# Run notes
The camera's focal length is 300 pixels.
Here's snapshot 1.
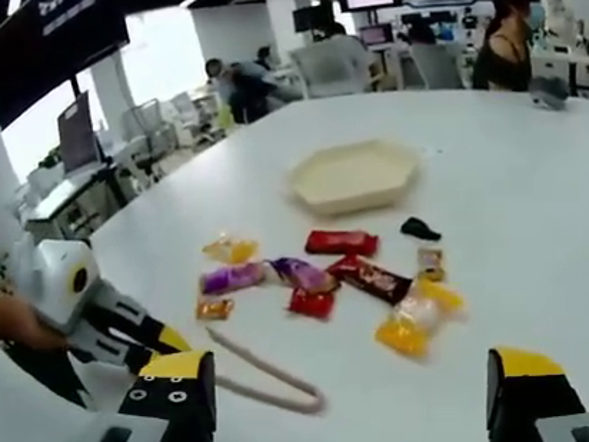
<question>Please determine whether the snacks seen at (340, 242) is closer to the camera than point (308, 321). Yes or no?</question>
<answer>no</answer>
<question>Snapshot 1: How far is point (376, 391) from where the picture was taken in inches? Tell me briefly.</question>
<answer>Point (376, 391) has a depth from the camera of 7.7 inches.</answer>
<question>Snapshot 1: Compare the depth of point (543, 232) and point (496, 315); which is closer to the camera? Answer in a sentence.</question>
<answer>Of point (543, 232) and point (496, 315), the one in front from the camera's view is point (496, 315).</answer>
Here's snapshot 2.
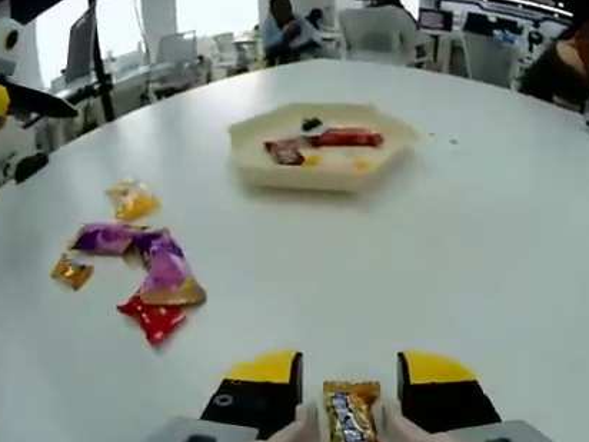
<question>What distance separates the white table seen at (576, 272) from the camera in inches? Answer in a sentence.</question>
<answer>The estimated depth of the white table seen at (576, 272) from the camera is 6.0 inches.</answer>
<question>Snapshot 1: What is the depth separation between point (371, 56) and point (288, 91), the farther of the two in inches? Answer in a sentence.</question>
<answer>The distance from the camera to point (288, 91) minus the distance to point (371, 56) comes out to 33.0 inches.</answer>
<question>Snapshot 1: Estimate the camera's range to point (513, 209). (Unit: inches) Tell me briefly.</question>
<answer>The z-distance from the camera to point (513, 209) is 12.0 inches.</answer>
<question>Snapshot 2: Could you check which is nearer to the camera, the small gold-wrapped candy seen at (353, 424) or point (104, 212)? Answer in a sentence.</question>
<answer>In the comparison between the small gold-wrapped candy seen at (353, 424) and point (104, 212), the closer to the camera is the small gold-wrapped candy seen at (353, 424).</answer>
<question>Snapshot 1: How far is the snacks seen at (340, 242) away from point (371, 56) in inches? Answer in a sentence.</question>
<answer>In the real scene, the snacks seen at (340, 242) and point (371, 56) are separated by 77.0 inches, point to point.</answer>
